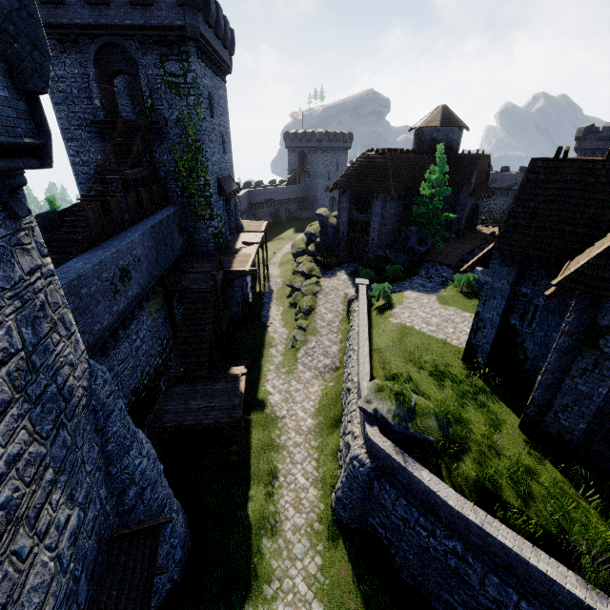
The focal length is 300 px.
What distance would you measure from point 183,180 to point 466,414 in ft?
75.1

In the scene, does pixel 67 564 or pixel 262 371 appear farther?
pixel 262 371

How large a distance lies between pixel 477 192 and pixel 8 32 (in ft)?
128

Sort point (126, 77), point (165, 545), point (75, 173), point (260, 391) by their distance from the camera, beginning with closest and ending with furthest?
point (165, 545), point (260, 391), point (75, 173), point (126, 77)

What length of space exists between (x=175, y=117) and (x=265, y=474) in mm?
22856

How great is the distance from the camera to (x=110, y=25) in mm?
18188

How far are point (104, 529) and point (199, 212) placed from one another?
20.6 metres

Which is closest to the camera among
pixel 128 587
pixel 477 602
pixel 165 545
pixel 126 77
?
pixel 128 587

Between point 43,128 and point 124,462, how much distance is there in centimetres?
872

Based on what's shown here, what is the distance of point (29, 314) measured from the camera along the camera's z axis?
5.95 m

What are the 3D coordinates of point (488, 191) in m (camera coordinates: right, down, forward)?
(22.18, -13.77, 36.88)

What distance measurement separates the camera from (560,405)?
10109 mm

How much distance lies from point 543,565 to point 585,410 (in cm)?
473

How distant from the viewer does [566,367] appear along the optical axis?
9.82 metres

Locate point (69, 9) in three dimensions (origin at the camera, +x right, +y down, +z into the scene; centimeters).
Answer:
(-1380, -1731, 1784)

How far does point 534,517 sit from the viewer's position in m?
8.85

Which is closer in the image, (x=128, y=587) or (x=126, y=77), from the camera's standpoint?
(x=128, y=587)

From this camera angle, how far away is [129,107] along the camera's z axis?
26.3 metres

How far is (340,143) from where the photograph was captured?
66.4 m

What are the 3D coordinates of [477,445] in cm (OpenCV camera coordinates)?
(616, 501, 1086)

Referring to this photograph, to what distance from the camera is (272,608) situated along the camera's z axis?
1066 centimetres

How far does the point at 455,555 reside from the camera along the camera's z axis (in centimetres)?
909

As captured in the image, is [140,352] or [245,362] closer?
[140,352]
